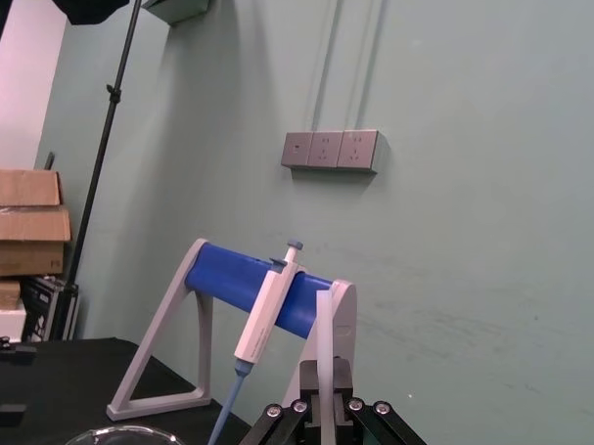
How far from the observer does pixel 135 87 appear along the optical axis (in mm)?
1665

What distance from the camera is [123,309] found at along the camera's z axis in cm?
143.9

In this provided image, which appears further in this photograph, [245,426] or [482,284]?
[482,284]

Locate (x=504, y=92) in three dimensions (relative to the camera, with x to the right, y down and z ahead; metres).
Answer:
(0.386, -0.242, 0.713)

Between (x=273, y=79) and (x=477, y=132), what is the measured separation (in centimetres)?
61.2

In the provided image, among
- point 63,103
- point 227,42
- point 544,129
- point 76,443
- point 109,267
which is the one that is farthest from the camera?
point 63,103

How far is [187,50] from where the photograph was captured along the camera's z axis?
144.6cm

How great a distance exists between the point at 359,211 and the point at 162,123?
0.951m

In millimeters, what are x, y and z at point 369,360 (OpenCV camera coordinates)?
(150, 287, 790)

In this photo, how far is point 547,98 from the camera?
0.667 m

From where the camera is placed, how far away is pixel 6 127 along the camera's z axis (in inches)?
89.02

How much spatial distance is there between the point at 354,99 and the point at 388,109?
0.327 feet

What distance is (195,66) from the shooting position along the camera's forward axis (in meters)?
1.392

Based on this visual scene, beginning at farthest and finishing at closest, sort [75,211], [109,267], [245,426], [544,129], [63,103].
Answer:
[63,103]
[75,211]
[109,267]
[544,129]
[245,426]

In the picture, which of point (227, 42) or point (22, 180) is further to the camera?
point (22, 180)

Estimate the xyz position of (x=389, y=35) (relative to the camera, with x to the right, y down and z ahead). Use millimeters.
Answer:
(214, -431, 891)

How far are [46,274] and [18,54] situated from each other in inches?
56.12

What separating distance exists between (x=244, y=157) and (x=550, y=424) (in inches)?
36.79

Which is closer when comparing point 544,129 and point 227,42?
point 544,129

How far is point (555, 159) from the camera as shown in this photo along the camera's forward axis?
64.4 cm

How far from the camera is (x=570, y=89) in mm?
648

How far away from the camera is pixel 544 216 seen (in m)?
0.640

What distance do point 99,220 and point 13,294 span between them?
43.2cm
